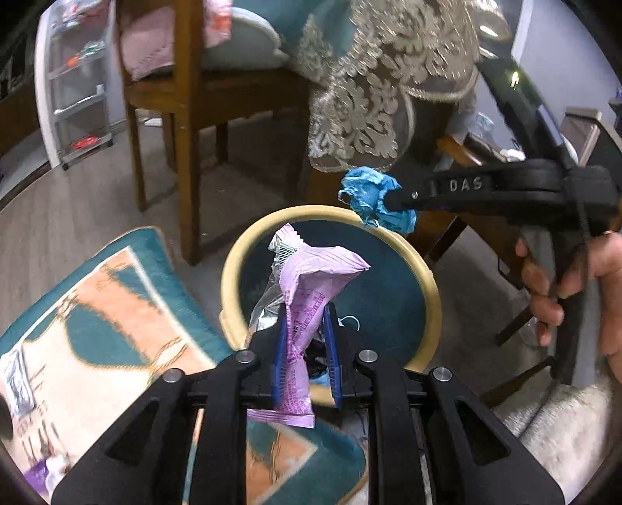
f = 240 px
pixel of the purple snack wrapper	307,295
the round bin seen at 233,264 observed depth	25 cm
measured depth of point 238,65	30 cm
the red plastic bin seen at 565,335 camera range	Not in this picture
